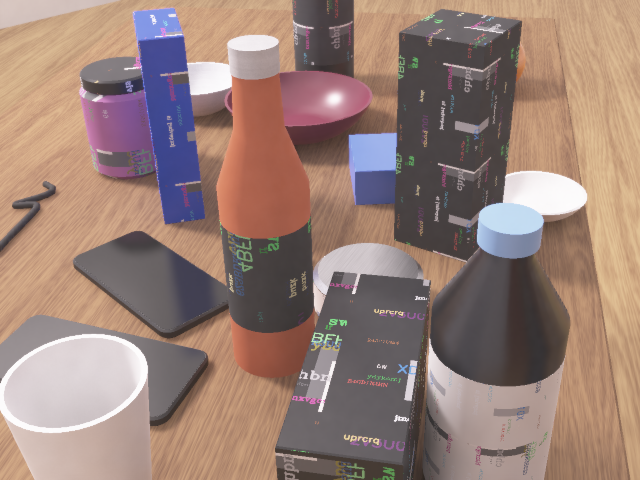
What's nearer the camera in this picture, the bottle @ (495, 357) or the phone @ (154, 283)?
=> The bottle is closest.
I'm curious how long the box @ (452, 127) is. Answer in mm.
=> It's 200 mm long.
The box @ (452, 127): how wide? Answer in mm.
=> It measures about 98 mm.
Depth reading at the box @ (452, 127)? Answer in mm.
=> I'd estimate 629 mm.
